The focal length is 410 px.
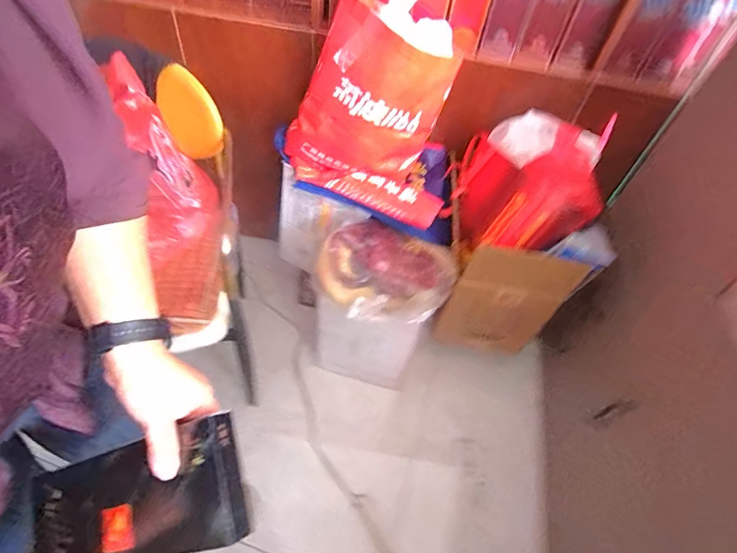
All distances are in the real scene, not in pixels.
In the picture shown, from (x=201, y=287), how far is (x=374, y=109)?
54.5 cm

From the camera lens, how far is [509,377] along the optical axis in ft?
4.359

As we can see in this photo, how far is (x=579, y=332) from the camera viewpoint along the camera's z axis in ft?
4.302

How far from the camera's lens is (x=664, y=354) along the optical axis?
1.155m

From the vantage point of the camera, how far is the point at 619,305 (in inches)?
49.41

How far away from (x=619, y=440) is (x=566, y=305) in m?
0.422

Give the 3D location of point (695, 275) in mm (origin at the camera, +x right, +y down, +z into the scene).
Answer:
(891, -4, 1114)

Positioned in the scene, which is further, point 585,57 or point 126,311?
point 585,57

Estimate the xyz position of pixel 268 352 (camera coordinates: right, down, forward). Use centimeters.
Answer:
(-32.7, 24.7, 132.9)

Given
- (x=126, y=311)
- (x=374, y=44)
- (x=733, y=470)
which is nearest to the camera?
(x=126, y=311)

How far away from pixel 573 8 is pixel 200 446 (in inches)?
44.38

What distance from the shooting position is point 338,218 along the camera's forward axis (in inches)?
43.15

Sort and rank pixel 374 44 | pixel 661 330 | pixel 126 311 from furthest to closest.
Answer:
pixel 661 330, pixel 374 44, pixel 126 311

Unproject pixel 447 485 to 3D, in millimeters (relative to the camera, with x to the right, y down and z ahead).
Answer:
(220, 579, 1133)

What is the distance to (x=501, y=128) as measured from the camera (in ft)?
3.454

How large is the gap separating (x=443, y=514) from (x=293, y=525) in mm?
392

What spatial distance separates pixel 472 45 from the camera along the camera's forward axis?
1.031 meters

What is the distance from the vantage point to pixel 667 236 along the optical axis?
45.43 inches

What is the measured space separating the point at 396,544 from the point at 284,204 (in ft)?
3.038

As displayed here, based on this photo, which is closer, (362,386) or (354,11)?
(354,11)

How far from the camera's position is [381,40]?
0.792 meters

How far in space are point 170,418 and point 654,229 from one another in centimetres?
131.5

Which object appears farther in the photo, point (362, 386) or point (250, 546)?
point (362, 386)
